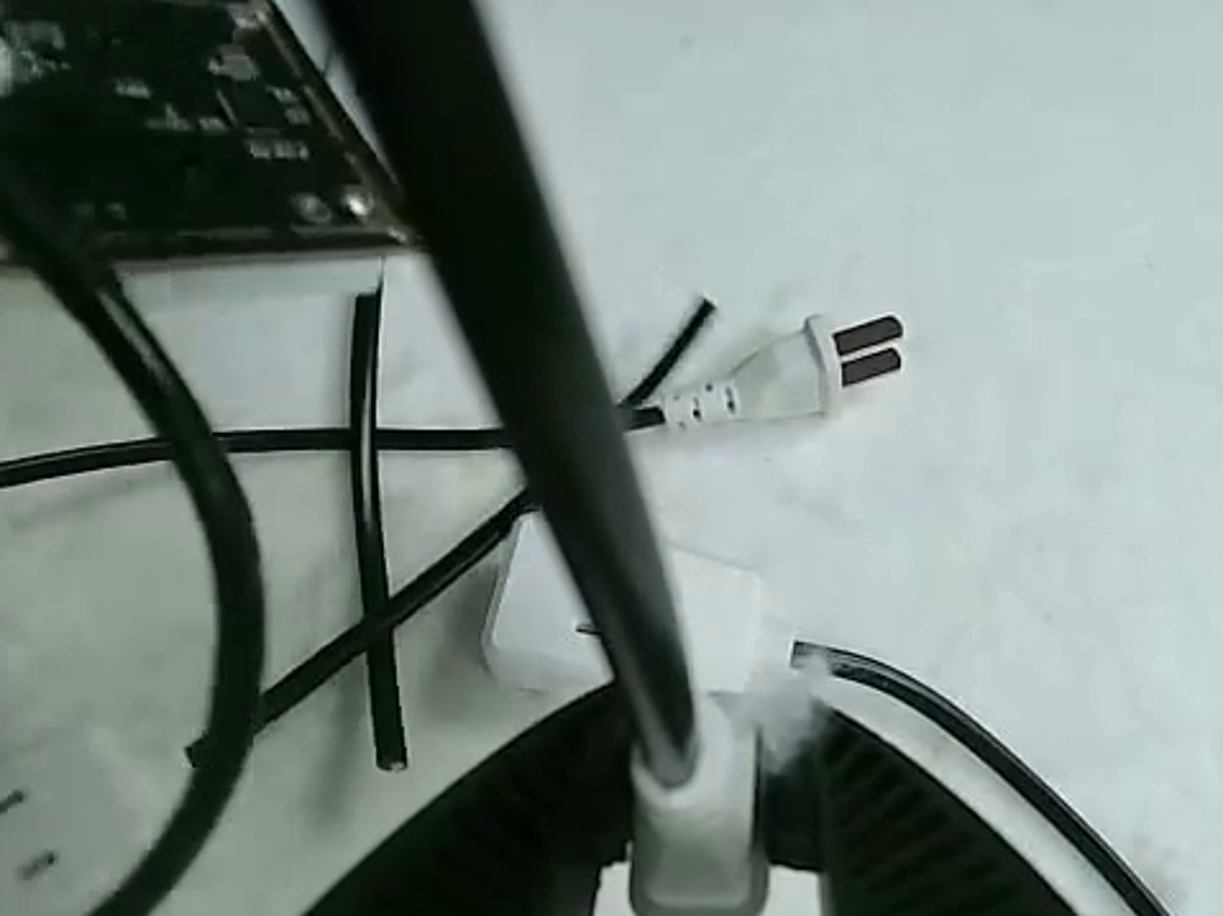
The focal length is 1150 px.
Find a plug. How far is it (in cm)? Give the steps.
Location: (799, 377)
Opposite edges: (710, 424), (899, 322)
Span in pixels = √((899 − 710)² + (424 − 322)²) = 215 px
Physical span ≈ 4.5 cm
Distance = focal length × physical span / span in pixels = 1150 × 4.5 / 215 = 24.1 cm
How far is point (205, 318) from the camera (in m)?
0.243
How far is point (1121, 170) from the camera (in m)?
0.282
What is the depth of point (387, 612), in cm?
21.9
